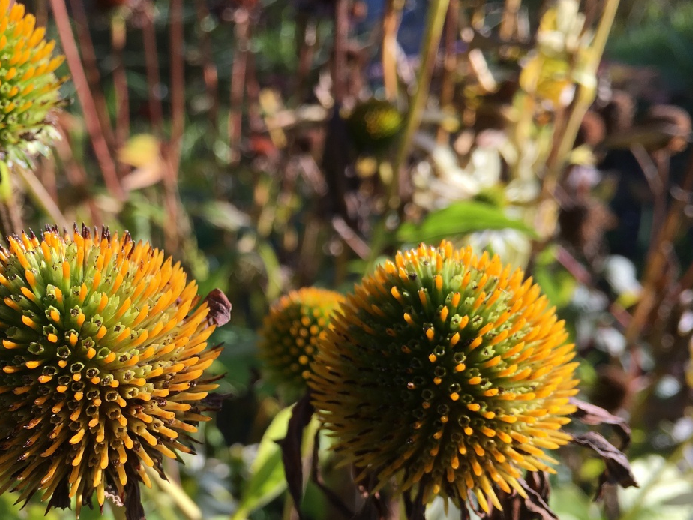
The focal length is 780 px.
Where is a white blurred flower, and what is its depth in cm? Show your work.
Position in the image: (485, 185)
Edge pixels: (430, 152), (529, 220)
Apparent span = √((529 − 430)² + (220 − 152)²) = 120 px
True span ≈ 3.9 cm
Depth = focal length × true span / apparent span = 780 × 3.9 / 120 = 25.4 cm
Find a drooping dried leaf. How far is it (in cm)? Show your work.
Position in the image: (295, 448)
Edge pixels: (295, 507), (304, 394)
Apparent span = √((304 − 295)² + (507 − 394)²) = 113 px
True span ≈ 1.9 cm
Depth = focal length × true span / apparent span = 780 × 1.9 / 113 = 13.1 cm
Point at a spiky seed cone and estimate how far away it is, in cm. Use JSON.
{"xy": [70, 365], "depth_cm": 11.5}
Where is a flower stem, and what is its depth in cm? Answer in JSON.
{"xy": [1, 198], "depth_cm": 14.0}
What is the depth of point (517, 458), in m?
0.120
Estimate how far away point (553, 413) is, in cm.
12.6
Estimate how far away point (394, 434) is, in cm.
12.2
